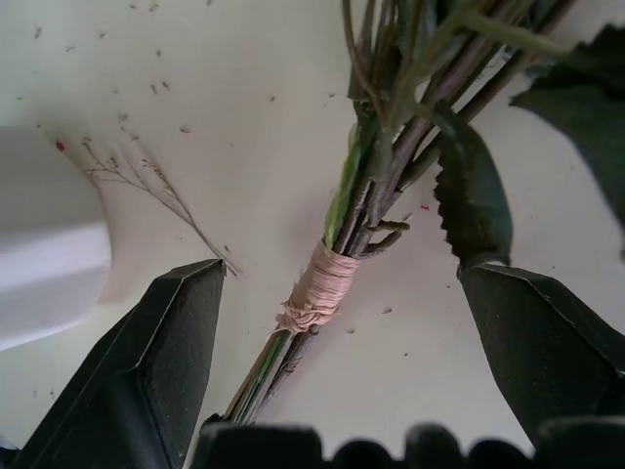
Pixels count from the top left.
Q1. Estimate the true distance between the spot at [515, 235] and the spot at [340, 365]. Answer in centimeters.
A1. 6.8 centimeters

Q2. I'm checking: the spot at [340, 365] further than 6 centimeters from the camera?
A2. yep

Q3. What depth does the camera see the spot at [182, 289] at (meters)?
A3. 0.076 meters

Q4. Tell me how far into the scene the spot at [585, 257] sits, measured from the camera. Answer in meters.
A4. 0.099 meters

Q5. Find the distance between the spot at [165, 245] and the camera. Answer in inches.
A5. 5.7 inches

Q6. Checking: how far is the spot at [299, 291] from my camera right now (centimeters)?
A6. 11.3 centimeters

